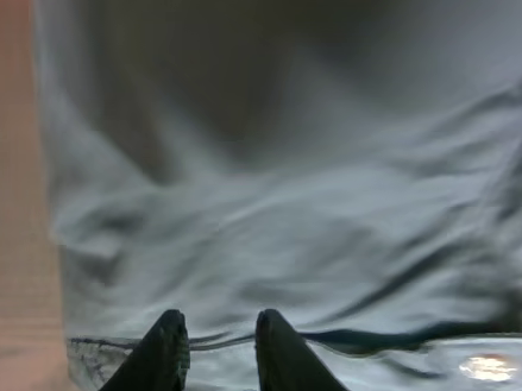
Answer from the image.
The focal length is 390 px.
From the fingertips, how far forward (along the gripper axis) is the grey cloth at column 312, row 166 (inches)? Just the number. 4.2
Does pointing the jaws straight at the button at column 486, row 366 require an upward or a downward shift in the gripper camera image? down
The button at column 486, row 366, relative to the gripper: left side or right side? right
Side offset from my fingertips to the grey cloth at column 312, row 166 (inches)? right: 1.8
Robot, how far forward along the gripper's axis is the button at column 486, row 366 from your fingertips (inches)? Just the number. 4.4
